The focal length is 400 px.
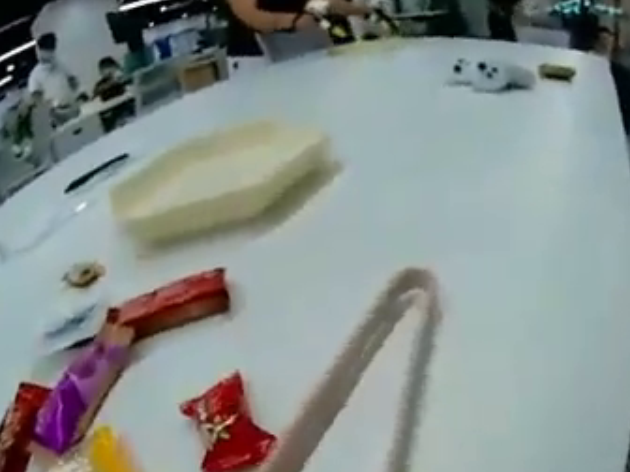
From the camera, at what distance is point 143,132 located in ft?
2.59

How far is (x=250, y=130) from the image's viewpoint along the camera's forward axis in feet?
1.42

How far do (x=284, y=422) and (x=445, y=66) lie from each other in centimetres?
85.8

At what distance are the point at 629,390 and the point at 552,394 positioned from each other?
0.121 feet

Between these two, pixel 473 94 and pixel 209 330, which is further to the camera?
pixel 473 94

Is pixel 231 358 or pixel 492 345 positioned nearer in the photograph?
pixel 492 345

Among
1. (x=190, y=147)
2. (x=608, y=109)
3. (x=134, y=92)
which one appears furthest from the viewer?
(x=134, y=92)

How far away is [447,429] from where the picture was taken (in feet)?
0.41

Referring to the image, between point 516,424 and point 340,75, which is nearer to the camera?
point 516,424

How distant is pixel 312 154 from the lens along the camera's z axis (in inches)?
12.74

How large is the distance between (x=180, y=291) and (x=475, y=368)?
6.24 inches

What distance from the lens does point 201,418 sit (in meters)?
0.14

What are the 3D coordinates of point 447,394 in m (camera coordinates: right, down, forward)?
(0.051, 0.060, 0.138)

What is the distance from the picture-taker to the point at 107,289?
26.3cm

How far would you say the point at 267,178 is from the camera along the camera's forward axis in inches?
10.74

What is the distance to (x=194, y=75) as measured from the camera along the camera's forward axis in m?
3.19

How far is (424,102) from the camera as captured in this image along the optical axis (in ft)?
1.72

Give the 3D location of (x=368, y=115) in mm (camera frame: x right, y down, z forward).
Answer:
(63, -157, 492)

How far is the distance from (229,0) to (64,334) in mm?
1556

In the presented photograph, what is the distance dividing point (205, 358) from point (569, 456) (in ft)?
0.54

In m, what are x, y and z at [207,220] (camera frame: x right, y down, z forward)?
(-0.078, -0.014, 0.283)

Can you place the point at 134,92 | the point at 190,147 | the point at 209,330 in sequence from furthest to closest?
the point at 134,92
the point at 190,147
the point at 209,330

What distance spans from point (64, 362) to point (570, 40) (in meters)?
5.33
